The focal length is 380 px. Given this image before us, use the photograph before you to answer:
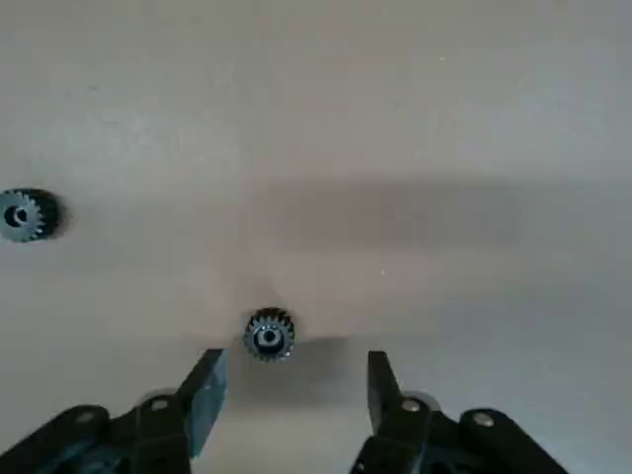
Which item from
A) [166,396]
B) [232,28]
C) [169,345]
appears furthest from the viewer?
[169,345]

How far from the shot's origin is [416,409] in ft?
0.334

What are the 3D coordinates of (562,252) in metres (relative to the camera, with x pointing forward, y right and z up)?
(0.171, 0.110, -0.004)

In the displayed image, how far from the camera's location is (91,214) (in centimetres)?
16.3

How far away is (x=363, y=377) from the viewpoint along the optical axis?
0.178 m

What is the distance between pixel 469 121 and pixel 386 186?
4.4cm

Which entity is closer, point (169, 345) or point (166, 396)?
point (166, 396)

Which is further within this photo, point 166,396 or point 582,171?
point 582,171

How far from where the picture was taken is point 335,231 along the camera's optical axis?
0.547 feet

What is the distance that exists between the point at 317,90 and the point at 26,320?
0.535 ft

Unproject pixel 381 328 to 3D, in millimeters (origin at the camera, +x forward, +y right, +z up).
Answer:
(175, 29, -39)

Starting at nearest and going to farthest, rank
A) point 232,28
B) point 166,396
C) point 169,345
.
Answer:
point 166,396 → point 232,28 → point 169,345

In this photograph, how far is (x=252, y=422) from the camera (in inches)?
7.11

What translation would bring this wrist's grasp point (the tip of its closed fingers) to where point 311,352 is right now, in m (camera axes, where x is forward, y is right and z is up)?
(0.020, 0.005, 0.000)

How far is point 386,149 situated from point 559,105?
0.248 ft

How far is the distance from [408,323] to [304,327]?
0.155ft

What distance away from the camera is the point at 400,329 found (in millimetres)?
175

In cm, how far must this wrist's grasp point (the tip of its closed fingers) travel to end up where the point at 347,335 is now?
3.0

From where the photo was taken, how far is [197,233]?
6.51 inches

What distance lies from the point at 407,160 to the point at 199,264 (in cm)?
10.0

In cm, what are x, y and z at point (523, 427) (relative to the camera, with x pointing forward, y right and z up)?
(18.5, 10.0, -9.0)

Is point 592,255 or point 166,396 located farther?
point 592,255

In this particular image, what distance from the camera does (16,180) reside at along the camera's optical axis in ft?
0.524

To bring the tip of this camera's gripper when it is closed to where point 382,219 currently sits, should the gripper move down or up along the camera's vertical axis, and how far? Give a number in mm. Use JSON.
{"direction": "up", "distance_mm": 61}

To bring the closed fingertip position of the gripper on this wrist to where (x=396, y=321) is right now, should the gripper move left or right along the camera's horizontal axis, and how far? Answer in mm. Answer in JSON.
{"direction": "right", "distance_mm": 44}

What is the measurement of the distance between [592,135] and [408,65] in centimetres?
8.6

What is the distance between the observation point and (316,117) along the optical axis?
0.521ft
